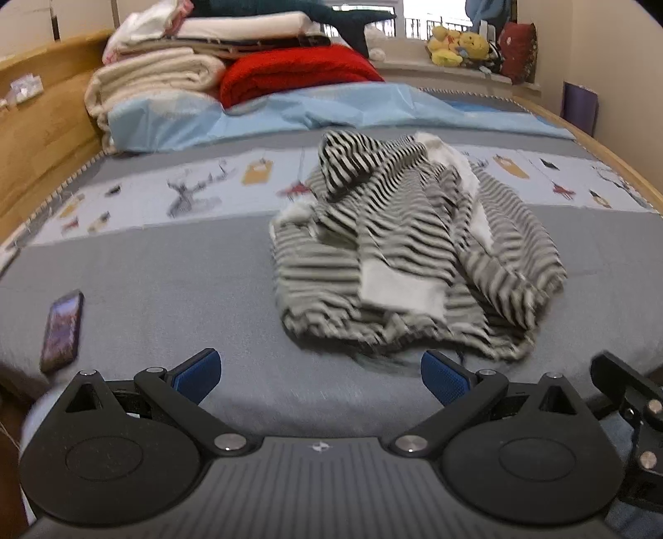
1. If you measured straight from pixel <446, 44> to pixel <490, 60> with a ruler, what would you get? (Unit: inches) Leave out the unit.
11.2
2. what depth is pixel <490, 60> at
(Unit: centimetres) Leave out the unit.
130.0
